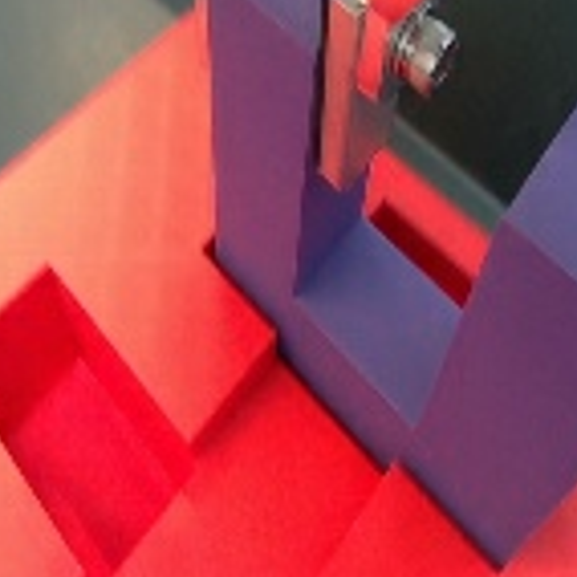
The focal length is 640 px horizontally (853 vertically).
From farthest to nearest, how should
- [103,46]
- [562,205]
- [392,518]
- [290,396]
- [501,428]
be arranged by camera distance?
[103,46], [290,396], [392,518], [501,428], [562,205]

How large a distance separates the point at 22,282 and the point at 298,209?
8.8cm

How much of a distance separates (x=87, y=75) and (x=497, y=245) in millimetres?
236

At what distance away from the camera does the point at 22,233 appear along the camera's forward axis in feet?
0.627

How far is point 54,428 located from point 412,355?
0.121 metres

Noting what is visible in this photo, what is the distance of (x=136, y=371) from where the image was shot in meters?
0.175

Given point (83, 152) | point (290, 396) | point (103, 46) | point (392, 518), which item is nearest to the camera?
point (392, 518)

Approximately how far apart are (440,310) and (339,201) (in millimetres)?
37

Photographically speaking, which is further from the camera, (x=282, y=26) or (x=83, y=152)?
(x=83, y=152)

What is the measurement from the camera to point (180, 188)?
20.1 cm

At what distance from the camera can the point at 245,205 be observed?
0.551ft

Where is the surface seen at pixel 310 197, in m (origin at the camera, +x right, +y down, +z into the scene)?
(0.005, -0.017, 0.152)

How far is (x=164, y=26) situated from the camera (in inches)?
12.17

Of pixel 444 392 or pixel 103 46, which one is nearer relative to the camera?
pixel 444 392

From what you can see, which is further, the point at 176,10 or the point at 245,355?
the point at 176,10

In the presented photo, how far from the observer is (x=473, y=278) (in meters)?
0.193

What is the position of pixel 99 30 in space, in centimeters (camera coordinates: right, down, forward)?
(-9.4, -9.7, 30.6)

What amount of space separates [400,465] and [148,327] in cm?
7.4

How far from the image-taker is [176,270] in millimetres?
189

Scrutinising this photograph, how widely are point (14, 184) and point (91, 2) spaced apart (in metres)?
0.144

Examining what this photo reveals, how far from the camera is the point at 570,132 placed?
0.115m

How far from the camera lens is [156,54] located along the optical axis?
0.741 ft

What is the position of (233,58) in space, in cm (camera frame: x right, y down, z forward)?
(-1.2, -3.9, 14.1)
